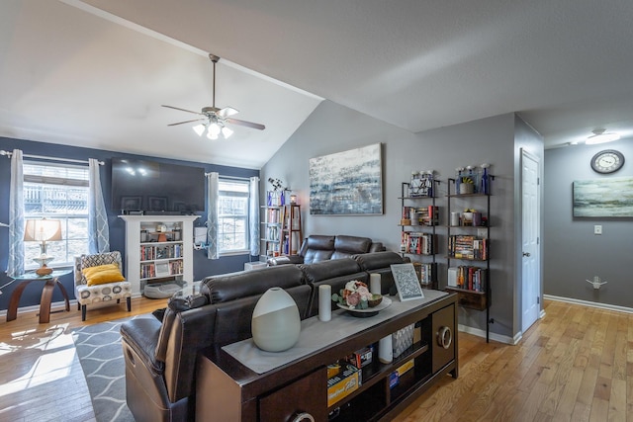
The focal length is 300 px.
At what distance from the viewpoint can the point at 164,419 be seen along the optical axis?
4.94 ft

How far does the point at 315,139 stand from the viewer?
5.68m

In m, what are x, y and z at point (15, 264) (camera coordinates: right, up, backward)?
(-4.13, -0.73, -4.18)

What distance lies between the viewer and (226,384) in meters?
1.27

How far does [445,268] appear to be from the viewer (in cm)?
381

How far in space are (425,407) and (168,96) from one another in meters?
4.72

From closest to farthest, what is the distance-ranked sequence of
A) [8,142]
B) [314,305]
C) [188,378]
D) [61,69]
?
[188,378] < [314,305] < [61,69] < [8,142]

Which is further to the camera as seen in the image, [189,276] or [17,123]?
[189,276]

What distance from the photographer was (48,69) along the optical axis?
3551 millimetres

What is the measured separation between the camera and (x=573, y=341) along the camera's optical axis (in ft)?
10.7

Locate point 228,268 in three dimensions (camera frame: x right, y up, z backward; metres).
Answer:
(-1.87, -1.23, -6.52)

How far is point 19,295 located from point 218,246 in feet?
9.50

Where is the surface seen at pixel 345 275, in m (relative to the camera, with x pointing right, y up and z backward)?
(0.22, -0.48, -2.27)

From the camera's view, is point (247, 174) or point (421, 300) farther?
point (247, 174)

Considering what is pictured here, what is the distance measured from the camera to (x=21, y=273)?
419 centimetres

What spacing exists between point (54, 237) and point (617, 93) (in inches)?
253

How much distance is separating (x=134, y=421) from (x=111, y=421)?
0.15m

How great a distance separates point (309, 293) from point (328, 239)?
3112 mm

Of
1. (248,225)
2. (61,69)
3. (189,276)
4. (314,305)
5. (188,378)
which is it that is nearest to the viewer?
(188,378)

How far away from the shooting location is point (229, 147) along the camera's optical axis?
598 cm

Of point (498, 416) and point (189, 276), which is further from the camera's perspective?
point (189, 276)

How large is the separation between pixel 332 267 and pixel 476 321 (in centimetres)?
233

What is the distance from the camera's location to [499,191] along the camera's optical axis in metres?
3.35
